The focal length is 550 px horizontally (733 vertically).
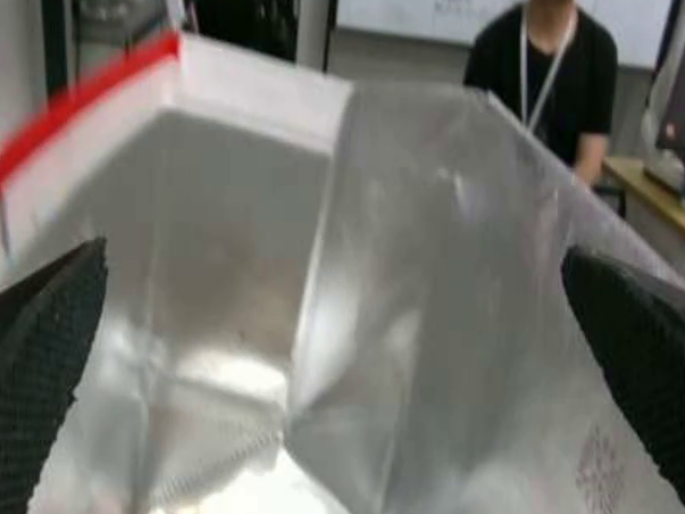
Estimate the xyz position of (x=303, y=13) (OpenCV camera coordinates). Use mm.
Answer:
(-170, -793, 2358)

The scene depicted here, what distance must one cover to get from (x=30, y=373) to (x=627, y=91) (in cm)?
298.1

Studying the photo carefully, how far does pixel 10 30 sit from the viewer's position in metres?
1.130

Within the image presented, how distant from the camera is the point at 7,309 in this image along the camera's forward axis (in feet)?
0.281

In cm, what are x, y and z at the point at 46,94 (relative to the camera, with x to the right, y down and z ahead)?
(-75.2, -30.8, 132.1)

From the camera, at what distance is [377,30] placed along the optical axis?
2355 millimetres

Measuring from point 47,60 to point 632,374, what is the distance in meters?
1.389

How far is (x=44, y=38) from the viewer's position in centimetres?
120.2

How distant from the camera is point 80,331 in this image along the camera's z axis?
0.333 feet

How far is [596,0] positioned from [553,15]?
0.854 metres

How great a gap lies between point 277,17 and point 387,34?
634mm

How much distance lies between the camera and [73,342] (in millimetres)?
98

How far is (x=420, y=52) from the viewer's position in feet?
8.190

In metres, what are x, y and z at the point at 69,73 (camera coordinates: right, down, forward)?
(-0.666, -0.336, 1.276)

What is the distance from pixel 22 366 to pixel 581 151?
1.985 m

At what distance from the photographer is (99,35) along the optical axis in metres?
1.560

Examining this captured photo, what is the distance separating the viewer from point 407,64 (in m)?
2.514
